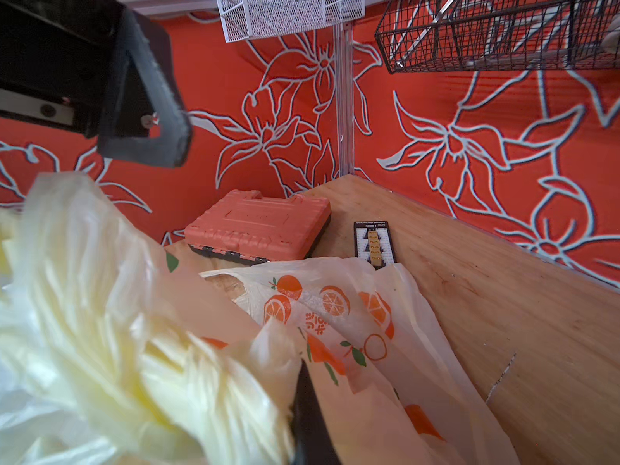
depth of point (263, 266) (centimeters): 44.3
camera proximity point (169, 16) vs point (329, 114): point (169, 16)
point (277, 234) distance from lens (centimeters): 47.5
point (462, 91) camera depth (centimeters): 48.8
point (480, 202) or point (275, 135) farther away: point (275, 135)
